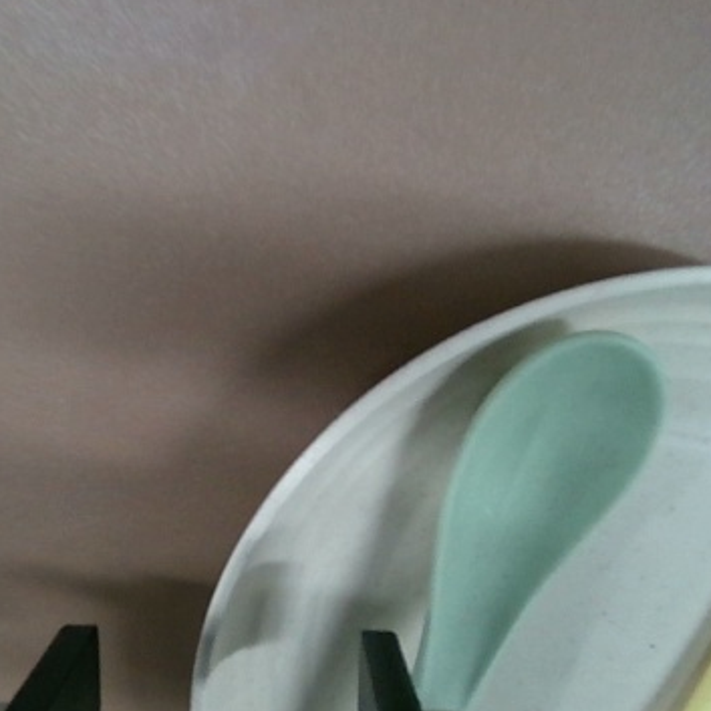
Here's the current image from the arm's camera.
What's the distance from my viewpoint to the spoon at (x=562, y=430)? Roughly is fine.
Answer: About 16 cm
